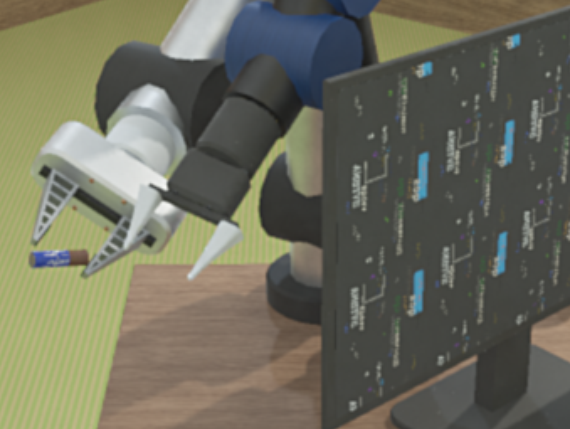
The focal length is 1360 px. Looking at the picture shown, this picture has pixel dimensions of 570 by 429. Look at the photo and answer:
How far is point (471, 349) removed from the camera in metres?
1.296

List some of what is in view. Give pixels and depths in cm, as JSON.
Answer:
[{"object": "battery", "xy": [58, 258], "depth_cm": 116.3}]

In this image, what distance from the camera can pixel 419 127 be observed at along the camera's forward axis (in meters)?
1.138

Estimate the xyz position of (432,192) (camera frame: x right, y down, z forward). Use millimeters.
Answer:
(129, -19, 1178)

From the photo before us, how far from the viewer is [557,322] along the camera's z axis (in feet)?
5.103

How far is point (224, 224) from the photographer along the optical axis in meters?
1.115

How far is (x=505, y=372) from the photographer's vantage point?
1.366m

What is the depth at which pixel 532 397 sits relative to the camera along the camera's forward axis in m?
1.397

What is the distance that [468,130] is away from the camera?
3.881 ft

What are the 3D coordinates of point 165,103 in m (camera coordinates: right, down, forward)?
(-0.113, -0.105, 1.291)

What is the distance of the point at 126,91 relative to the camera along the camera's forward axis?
1.321m
